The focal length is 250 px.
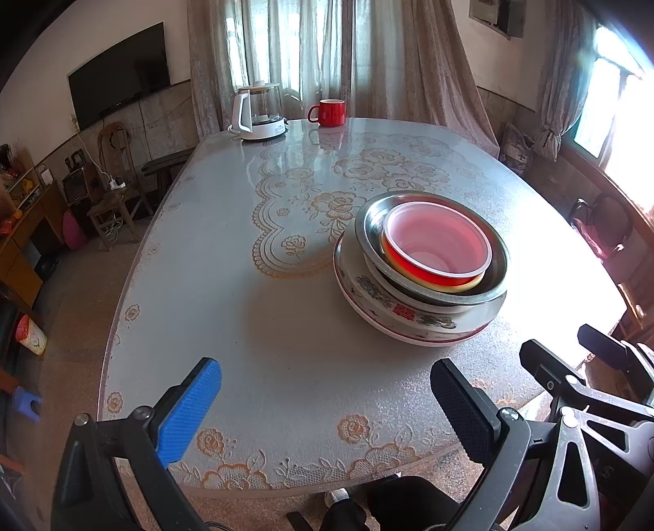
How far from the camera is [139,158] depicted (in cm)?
150.9

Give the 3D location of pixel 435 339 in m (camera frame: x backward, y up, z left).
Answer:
(-0.204, -0.048, -0.099)

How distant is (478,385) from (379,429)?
0.112 meters

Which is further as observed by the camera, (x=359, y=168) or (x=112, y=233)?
(x=112, y=233)

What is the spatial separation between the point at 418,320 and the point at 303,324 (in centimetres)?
11.3

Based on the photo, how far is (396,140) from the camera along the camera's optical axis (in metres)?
0.629

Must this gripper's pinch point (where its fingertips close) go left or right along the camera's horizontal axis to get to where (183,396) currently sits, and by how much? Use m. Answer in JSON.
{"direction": "left", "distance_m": 0.052}

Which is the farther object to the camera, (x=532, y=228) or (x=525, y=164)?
(x=525, y=164)

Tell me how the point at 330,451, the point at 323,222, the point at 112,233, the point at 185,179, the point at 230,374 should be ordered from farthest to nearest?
the point at 112,233, the point at 185,179, the point at 323,222, the point at 230,374, the point at 330,451

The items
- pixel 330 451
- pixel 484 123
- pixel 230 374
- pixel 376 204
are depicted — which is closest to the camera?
pixel 330 451

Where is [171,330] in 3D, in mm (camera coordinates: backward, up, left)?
(-242, -51, 173)

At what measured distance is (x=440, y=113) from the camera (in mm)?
1405

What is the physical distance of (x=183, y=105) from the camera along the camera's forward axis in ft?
4.368

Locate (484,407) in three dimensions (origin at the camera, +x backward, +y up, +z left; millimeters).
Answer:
(-69, -44, -57)

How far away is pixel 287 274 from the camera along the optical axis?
29.3cm

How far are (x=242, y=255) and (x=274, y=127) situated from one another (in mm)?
480

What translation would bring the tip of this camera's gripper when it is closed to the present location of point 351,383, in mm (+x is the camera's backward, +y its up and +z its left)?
(-83, -53, -24)

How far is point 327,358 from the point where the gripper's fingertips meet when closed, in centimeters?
10.4

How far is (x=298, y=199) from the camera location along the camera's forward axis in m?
0.398

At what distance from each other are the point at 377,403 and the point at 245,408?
0.385ft

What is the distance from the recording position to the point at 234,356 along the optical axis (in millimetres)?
227

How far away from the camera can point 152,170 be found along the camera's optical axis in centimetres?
141.5

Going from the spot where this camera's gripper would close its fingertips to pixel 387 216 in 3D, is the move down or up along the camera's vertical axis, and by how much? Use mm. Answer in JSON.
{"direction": "up", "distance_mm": 105}

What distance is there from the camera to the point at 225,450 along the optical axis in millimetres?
170

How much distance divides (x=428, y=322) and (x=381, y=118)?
1948 mm

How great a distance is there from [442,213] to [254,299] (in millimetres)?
236

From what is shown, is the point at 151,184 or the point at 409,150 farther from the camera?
the point at 151,184
